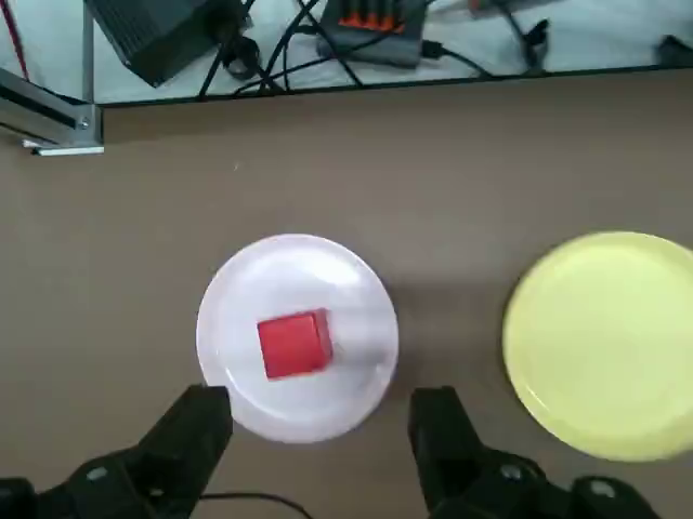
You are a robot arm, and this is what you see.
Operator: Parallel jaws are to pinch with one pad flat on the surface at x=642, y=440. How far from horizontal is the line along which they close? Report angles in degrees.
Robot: 66°
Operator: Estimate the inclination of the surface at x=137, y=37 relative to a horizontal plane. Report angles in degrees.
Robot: 2°
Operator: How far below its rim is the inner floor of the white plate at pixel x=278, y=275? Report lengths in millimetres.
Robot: 14 millimetres
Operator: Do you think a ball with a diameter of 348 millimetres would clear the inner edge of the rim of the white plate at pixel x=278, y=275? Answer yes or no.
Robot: No
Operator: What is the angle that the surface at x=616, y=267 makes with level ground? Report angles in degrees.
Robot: 1°
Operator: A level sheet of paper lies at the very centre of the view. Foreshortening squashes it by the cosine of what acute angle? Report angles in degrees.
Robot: 7°
